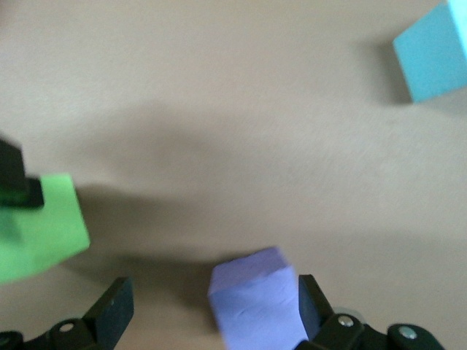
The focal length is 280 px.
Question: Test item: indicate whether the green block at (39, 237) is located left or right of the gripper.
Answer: I'd say left.

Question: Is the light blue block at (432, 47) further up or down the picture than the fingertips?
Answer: In the picture, the light blue block at (432, 47) appears further up.

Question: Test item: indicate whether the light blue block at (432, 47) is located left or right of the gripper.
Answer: I'd say right.

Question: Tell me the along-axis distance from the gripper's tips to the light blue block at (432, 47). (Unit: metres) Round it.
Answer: 0.06 metres or so.

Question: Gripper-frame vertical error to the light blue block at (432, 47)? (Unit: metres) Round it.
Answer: The gripper should go 0.15 metres up.

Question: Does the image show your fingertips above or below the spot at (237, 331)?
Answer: The fingertips appear above the spot at (237, 331) in the image.

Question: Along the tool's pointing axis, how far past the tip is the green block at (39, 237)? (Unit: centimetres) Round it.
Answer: Approx. 1 centimetre.

